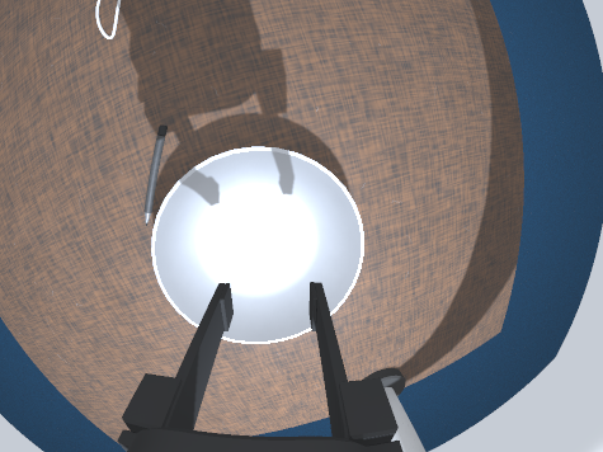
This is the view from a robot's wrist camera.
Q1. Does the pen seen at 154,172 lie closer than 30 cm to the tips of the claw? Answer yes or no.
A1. yes

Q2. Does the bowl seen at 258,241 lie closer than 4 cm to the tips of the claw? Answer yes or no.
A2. no

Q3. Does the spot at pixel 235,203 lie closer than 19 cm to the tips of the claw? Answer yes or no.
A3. yes

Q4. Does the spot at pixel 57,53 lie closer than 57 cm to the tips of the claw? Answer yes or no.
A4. yes

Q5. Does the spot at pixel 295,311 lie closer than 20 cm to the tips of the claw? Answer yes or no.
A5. yes

